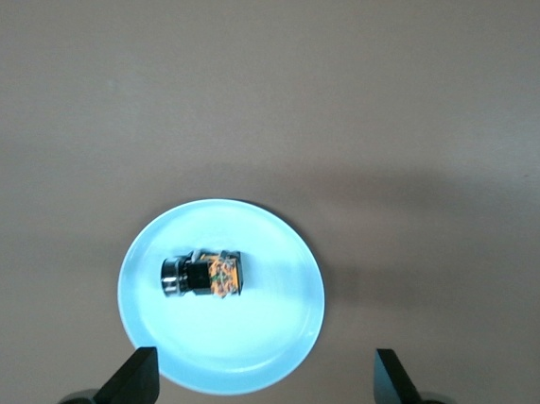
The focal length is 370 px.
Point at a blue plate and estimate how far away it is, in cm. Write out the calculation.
Pixel: (233, 345)
Edges: (149, 224), (294, 368)
Apparent span = sqrt((294 - 149)**2 + (368 - 224)**2) = 204 px
Physical span ~ 18.6 cm
Depth = focal length * physical span / apparent span = 370 * 18.6 / 204 = 33.7 cm
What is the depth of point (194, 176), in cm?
32.7
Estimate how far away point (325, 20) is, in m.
0.299
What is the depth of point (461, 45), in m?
0.301
